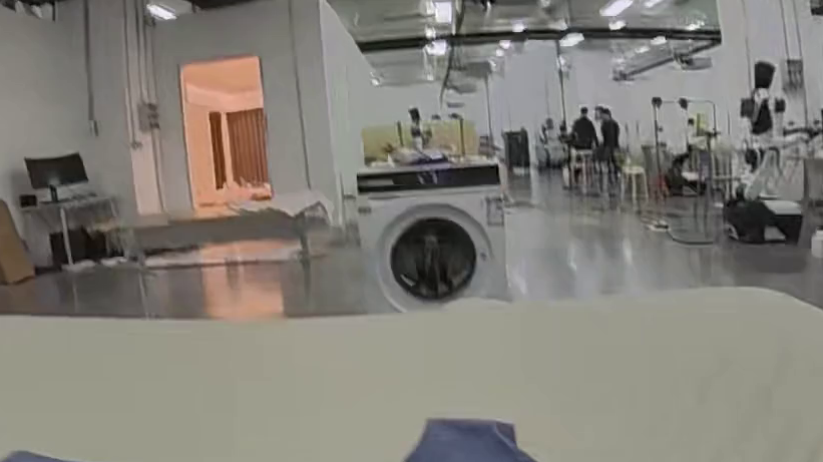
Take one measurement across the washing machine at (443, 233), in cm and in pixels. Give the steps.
True size ≈ 58.1 cm
Edges: (361, 240), (504, 229)
Size in pixels = √((504 - 361)² + (240 - 229)²) = 143 px
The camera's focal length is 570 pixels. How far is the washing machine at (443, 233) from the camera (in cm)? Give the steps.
Distance from the camera = focal length × true size / size in pixels = 570 × 58.1 / 143 = 231.6 cm
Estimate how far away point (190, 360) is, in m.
0.99
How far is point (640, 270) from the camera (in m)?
3.74
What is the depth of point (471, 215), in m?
2.24
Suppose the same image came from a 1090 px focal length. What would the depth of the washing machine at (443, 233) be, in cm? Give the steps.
Distance from the camera = focal length × true size / size in pixels = 1090 × 58.1 / 143 = 442.9 cm
